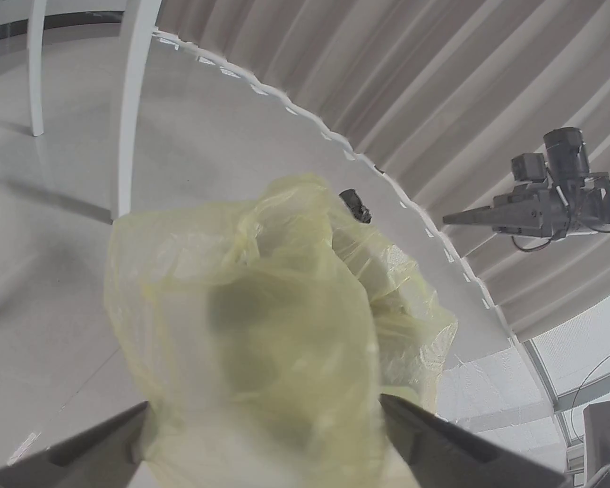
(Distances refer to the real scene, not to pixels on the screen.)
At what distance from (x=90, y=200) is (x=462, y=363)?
1.179m

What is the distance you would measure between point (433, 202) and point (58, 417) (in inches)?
61.17

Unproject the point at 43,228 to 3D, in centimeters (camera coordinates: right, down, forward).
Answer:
(-43.1, -4.4, 27.2)

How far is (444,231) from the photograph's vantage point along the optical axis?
51.05 inches

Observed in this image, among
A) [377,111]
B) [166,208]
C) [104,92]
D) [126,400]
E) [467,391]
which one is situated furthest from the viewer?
[377,111]

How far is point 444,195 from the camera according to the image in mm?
1228

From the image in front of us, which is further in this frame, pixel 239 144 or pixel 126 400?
pixel 239 144

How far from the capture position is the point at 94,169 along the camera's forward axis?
1.298 feet

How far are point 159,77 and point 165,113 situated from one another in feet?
1.096

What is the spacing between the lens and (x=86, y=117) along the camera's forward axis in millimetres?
463

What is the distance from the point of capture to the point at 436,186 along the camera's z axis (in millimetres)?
1196

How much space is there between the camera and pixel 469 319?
3.281 ft

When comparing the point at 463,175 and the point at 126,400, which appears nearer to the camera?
the point at 126,400

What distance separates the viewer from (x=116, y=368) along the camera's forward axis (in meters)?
0.240

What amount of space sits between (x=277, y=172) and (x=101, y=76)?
0.748 metres

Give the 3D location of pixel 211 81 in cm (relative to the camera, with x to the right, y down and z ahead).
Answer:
(-39.9, -77.3, 99.2)

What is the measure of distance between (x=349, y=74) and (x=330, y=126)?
277 mm

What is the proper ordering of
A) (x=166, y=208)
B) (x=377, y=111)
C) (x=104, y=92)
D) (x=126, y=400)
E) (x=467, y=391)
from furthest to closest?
1. (x=377, y=111)
2. (x=467, y=391)
3. (x=104, y=92)
4. (x=166, y=208)
5. (x=126, y=400)

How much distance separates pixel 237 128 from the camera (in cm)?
80.2

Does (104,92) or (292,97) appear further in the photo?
(292,97)

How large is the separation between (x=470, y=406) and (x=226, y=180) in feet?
3.445

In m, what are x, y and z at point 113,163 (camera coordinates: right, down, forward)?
(-0.265, -0.126, 0.281)

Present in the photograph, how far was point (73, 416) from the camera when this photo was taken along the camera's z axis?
170mm
